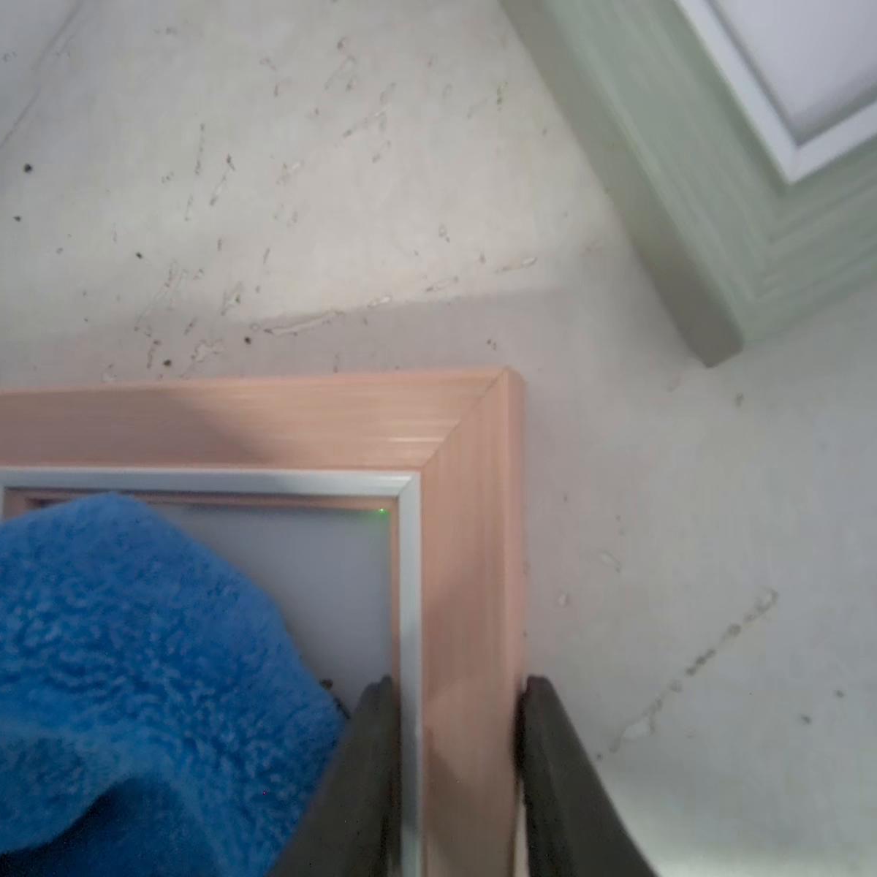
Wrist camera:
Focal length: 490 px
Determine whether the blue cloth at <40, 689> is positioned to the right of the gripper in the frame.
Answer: no
